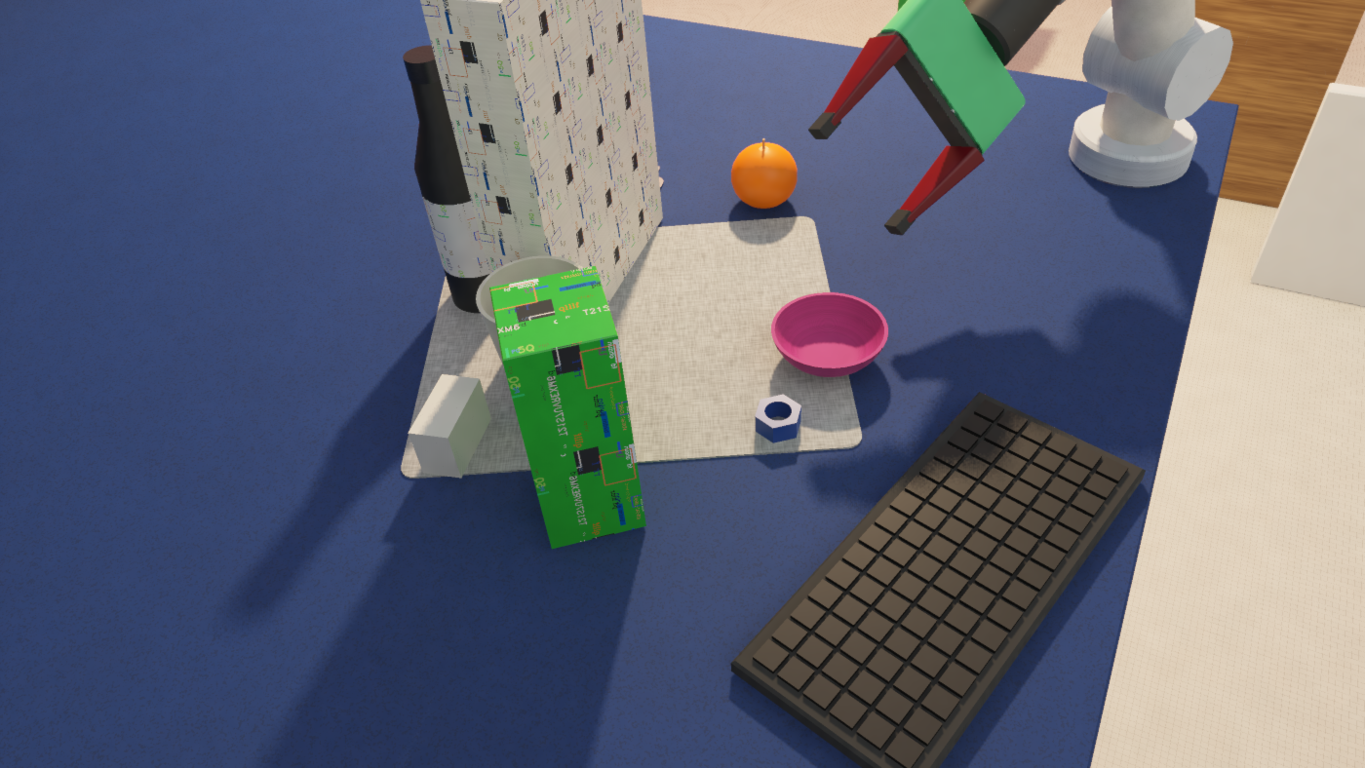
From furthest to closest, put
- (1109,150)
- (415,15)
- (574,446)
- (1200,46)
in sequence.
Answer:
(415,15), (1109,150), (1200,46), (574,446)

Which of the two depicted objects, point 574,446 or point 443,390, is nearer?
point 574,446

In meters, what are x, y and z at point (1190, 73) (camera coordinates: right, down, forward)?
(0.457, -0.279, 0.887)

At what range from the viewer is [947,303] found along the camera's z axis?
858mm

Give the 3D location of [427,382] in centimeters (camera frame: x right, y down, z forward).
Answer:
(-21.3, -0.1, 82.7)

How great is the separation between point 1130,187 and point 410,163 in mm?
751

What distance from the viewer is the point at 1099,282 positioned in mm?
865

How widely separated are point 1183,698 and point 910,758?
1154 mm

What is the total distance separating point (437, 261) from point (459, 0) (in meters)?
0.36

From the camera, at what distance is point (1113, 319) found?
82.9cm

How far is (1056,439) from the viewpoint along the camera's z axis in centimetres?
71.4

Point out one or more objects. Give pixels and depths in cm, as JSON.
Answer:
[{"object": "box", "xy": [570, 403], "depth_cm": 60.4}, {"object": "keyboard", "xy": [938, 587], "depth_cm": 63.1}]

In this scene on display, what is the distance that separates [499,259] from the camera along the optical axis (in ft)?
2.54

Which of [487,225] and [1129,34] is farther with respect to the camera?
[1129,34]

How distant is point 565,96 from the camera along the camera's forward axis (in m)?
0.73

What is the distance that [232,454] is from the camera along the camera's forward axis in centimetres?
78.4

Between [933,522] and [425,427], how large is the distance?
1.209 feet

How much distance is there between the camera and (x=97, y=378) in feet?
2.83
